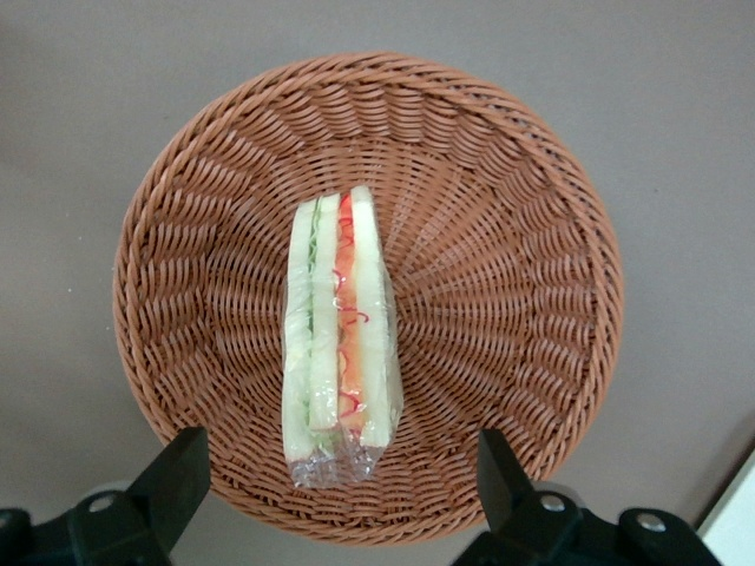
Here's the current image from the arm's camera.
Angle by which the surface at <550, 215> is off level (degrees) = 67°
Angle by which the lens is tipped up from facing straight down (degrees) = 11°
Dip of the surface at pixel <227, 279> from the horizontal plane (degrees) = 1°
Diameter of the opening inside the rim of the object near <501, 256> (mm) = 271 millimeters
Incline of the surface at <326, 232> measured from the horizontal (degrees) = 45°
